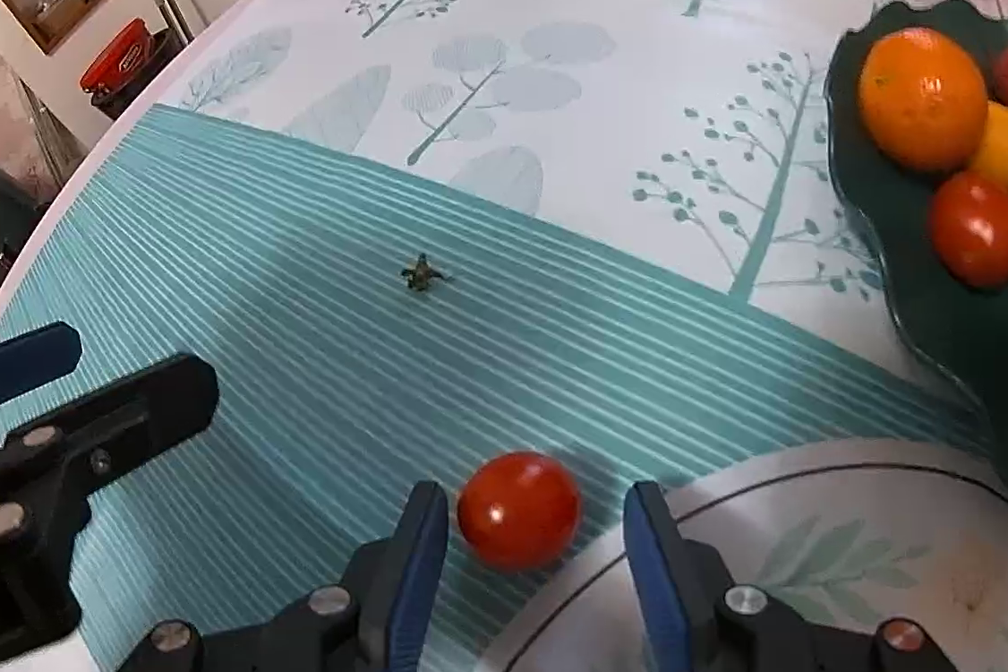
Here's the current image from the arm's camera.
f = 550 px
Input: Suppose a sheet of paper hides the photo's left half. Would most of the dark green leaf-shaped plate at pixel (971, 331) be hidden? Format: JSON
Output: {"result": "no"}
Input: A person stands in front of the camera, facing it. Which of their hands, right or left, is nearer to the dark green leaf-shaped plate at pixel (971, 331)? Format: JSON
Output: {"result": "left"}
